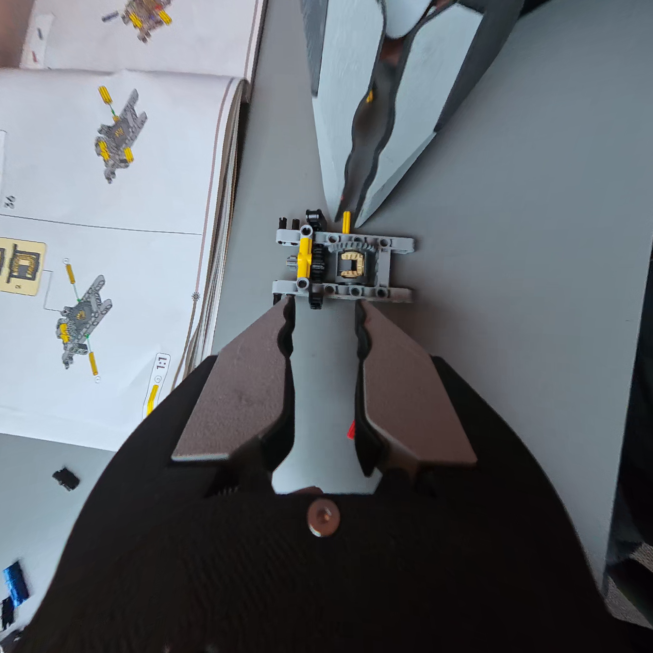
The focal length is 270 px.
**Question:** Which object lies further away from the lens, pixel <584, 434> or pixel <553, 38>?
**Answer:** pixel <553, 38>

**Question:** Tell me if pixel <614, 207> is beyond 76 mm from the camera. Write 1 for yes and 0 for no.
**Answer:** 1

**Question:** Would pixel <232, 556> be more than 100 mm from the camera in this shot? Write 1 for yes and 0 for no.
**Answer:** 0

**Question:** Tell me if pixel <340, 446> is farther away than pixel <40, 306>. Write 1 for yes and 0 for no.
**Answer:** 0

**Question:** Is pixel <645, 330> less than 400 mm from the camera? Write 1 for yes and 0 for no.
**Answer:** 1

**Question:** What's the spatial distance between pixel <232, 556> and pixel <645, 330>?
**Answer:** around 286 mm

